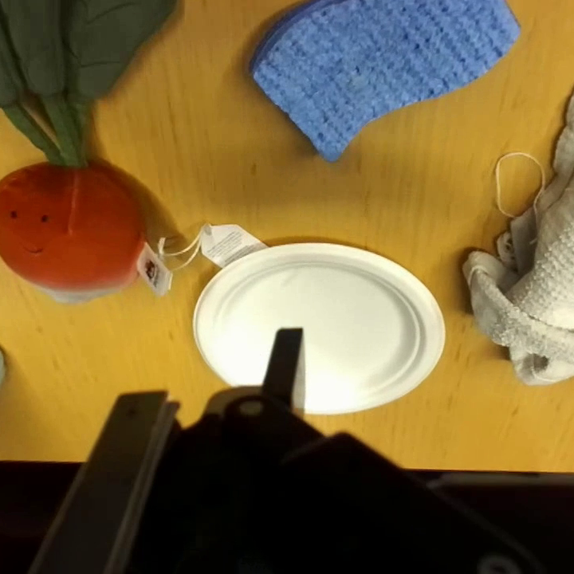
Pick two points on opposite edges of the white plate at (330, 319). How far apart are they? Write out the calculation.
Real size ≈ 16.7 cm
Edge pixels: (195, 305), (442, 351)
Size in pixels = √((442 − 195)² + (351 − 305)²) = 251 px
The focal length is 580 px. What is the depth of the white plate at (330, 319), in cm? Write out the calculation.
Depth = focal length × real size / size in pixels = 580 × 16.7 / 251 = 38.6 cm
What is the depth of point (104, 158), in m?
0.319
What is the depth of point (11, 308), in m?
0.406
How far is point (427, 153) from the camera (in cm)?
30.9
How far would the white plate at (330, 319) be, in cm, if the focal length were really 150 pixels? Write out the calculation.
Depth = focal length × real size / size in pixels = 150 × 16.7 / 251 = 10.0 cm
